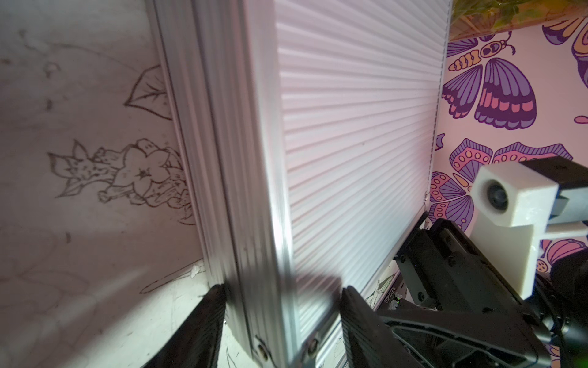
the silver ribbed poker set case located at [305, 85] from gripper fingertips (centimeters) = 8.5
